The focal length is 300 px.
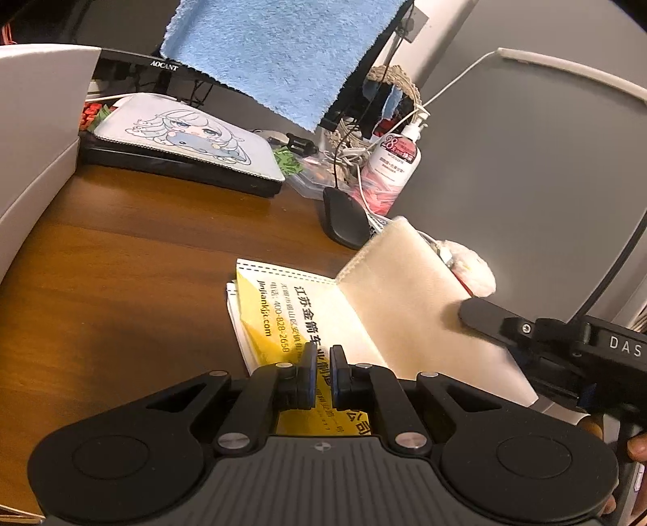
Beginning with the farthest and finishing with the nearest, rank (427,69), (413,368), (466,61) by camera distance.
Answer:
(427,69)
(466,61)
(413,368)

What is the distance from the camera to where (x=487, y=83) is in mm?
372

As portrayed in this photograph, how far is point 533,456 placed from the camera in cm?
4.5

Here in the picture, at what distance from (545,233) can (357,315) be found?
29.1cm

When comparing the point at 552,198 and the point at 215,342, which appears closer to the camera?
the point at 215,342

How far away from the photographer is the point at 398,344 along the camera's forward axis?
0.19 m

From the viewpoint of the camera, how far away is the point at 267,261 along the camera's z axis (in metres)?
0.24

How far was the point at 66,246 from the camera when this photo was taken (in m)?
0.13

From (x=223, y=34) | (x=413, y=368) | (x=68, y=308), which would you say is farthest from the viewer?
(x=223, y=34)

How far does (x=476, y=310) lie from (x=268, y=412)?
0.14 metres

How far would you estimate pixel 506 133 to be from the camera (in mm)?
353

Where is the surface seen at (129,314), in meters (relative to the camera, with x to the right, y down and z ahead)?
(-0.101, 0.017, 0.133)

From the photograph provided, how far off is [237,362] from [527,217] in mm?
389

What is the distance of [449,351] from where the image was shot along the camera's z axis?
0.17 m

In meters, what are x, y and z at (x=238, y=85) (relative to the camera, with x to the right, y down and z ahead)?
(-0.124, -0.288, 0.357)

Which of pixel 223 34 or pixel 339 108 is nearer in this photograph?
pixel 223 34

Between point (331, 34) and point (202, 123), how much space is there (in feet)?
0.80

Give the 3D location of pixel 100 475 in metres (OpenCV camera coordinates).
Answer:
(-0.045, 0.039, 0.038)

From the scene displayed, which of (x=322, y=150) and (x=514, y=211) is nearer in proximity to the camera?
(x=514, y=211)

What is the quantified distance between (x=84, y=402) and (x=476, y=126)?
55.8 cm

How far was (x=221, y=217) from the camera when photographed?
0.25 meters

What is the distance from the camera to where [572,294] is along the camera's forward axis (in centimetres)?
27.1

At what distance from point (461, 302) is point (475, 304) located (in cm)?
1.1
